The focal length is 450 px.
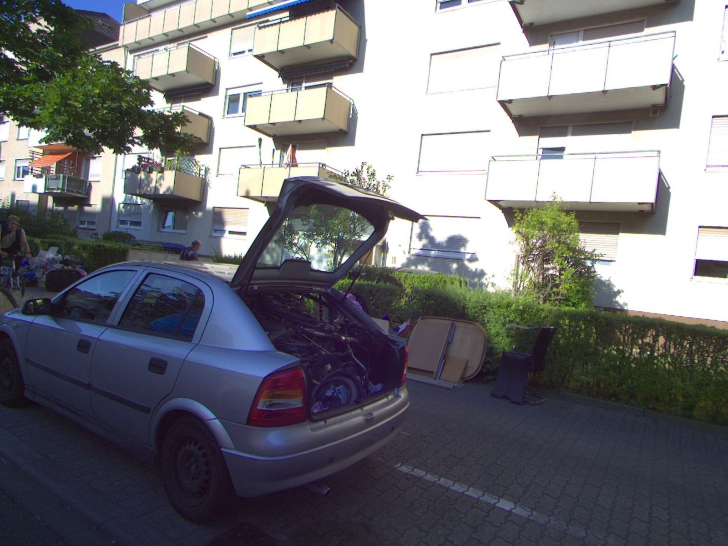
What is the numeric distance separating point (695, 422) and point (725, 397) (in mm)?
422

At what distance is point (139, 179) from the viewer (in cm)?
2216

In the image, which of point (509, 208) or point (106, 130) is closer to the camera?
point (106, 130)

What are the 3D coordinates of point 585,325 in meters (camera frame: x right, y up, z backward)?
(2.90, -0.66, -5.77)

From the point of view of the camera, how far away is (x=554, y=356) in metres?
6.06

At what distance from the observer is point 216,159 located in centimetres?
2156

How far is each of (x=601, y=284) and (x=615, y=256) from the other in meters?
0.82

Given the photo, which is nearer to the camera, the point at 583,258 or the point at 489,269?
the point at 583,258

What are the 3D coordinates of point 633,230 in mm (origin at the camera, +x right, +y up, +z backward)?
(7306, 1106, -11943)

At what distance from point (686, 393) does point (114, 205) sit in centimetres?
2819

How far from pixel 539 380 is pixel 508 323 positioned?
2.84 ft

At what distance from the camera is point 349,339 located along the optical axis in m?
3.42

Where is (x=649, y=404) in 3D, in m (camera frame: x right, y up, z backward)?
(3.58, -1.59, -5.48)

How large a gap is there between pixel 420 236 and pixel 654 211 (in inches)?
273

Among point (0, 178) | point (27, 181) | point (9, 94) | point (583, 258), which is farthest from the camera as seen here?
point (0, 178)

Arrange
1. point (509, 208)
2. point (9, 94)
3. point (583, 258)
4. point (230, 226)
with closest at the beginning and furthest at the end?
point (9, 94) < point (583, 258) < point (509, 208) < point (230, 226)

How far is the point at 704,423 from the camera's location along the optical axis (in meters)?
5.11

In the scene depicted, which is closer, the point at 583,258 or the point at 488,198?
the point at 583,258

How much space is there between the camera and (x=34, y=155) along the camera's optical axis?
29483 mm

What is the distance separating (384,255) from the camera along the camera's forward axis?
1615 centimetres

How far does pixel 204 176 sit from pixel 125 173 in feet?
14.3

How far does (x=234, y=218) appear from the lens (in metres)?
20.8

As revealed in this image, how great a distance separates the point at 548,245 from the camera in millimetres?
9169
